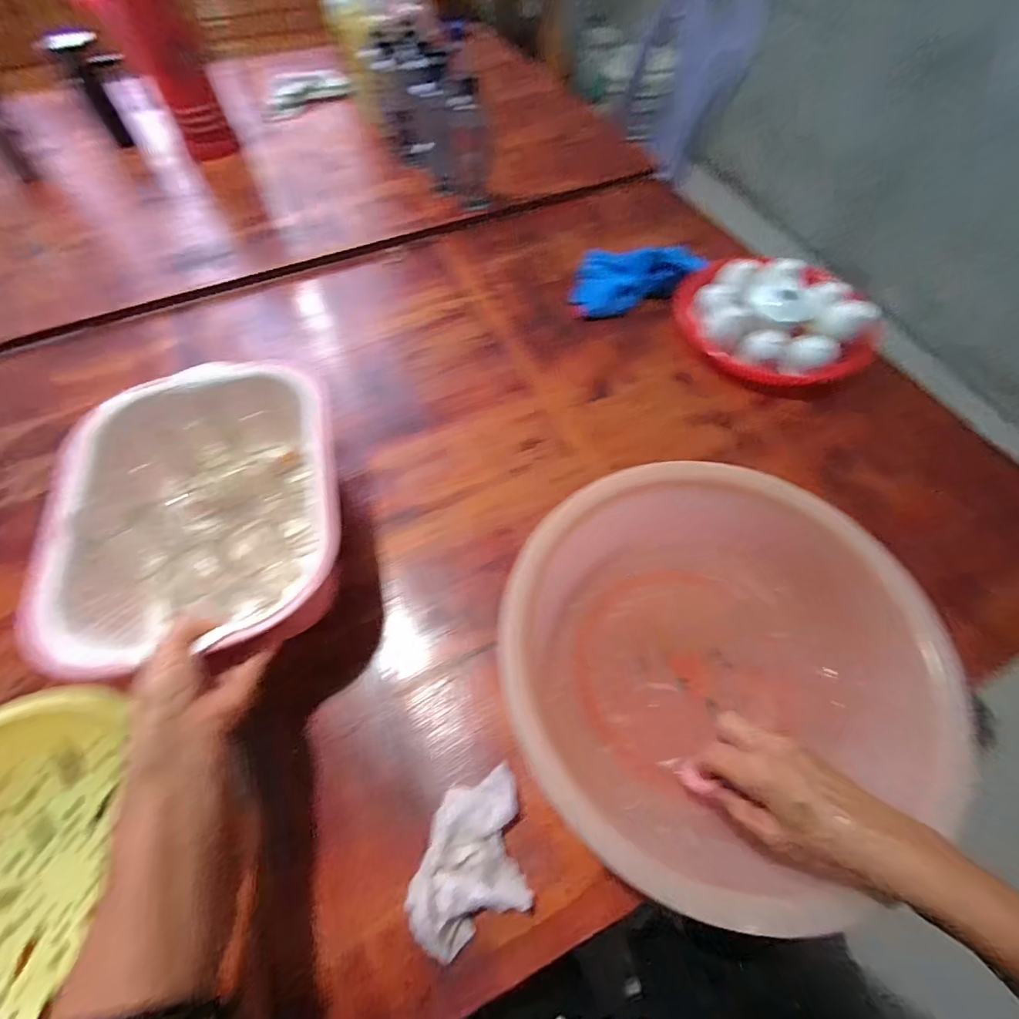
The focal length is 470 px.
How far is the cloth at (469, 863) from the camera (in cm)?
36.9
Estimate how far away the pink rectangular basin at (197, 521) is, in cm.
45.6
